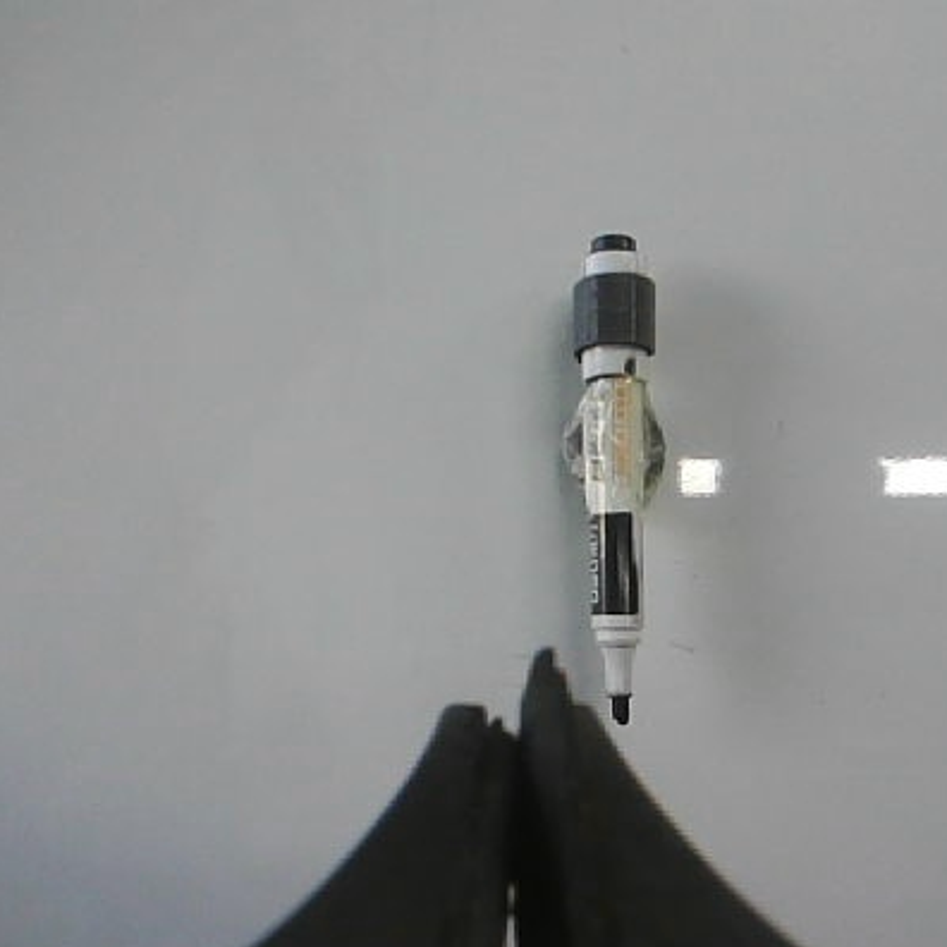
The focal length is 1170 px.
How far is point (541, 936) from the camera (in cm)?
10.1
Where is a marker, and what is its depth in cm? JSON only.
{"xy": [613, 443], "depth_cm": 33.0}
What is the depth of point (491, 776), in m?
0.109
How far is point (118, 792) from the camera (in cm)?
36.8
